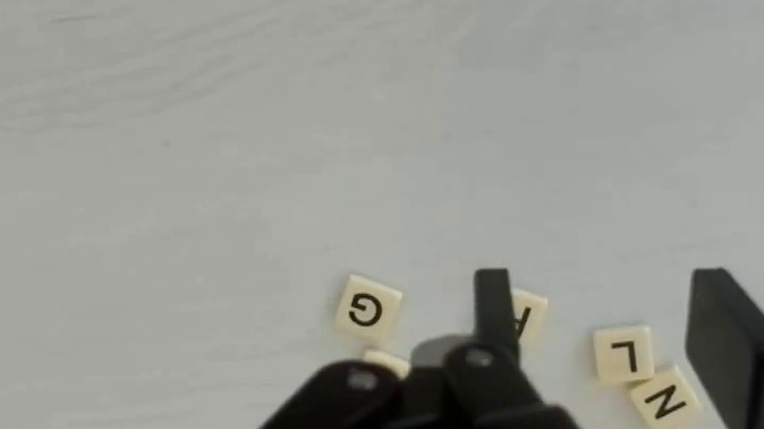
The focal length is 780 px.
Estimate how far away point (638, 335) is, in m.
0.255
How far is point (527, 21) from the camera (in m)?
0.229
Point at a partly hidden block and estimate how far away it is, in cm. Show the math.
Position in the image: (664, 395)
Opposite edges: (652, 378), (679, 426)
Apparent size = √((679 - 652)² + (426 - 378)²) = 55 px
Physical size ≈ 1.9 cm
Depth = focal length × physical size / apparent size = 780 × 1.9 / 55 = 26.9 cm
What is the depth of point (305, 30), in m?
0.234
